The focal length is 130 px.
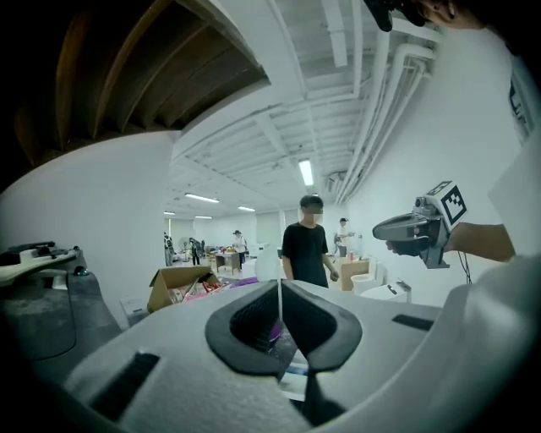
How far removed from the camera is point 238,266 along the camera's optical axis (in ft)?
14.50

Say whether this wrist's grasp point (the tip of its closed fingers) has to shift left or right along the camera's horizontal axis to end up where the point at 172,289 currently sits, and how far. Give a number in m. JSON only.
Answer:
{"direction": "left", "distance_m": 0.830}

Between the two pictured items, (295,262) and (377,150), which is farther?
(377,150)

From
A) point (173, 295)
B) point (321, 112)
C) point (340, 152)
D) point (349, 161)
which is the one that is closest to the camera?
point (173, 295)

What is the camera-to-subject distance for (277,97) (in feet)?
3.08

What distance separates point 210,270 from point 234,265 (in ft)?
11.25

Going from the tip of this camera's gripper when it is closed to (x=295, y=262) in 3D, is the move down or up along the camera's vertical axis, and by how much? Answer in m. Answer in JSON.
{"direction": "down", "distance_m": 0.409}

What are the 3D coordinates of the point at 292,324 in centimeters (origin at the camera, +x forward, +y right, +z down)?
(8.2, 1.4, 8.4)

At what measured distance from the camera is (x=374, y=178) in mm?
2221

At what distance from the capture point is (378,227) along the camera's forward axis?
219 millimetres

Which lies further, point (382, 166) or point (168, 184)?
point (168, 184)

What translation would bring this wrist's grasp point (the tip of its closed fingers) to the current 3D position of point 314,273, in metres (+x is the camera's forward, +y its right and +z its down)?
(1.088, 0.395, 0.523)

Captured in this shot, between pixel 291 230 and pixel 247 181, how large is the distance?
2.57 meters

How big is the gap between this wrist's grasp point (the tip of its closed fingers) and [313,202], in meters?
1.17

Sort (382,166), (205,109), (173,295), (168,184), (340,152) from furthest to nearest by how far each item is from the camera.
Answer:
(168,184)
(340,152)
(382,166)
(205,109)
(173,295)

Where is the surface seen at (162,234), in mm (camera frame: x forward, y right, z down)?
(1151, -1250, 202)

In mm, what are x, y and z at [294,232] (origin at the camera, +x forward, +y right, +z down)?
(1278, 199, 157)

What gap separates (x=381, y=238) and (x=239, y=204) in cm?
497.7

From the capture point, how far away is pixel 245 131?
165.0 cm

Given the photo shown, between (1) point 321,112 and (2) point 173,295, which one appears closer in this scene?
(2) point 173,295

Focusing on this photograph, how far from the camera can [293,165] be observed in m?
2.47

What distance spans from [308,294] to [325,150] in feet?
8.58

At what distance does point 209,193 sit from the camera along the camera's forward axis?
12.881 ft

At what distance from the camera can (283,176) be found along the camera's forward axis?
127.97 inches

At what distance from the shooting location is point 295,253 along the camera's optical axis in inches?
48.96

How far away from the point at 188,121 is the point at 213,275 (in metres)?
1.84

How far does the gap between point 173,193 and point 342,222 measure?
5407 millimetres
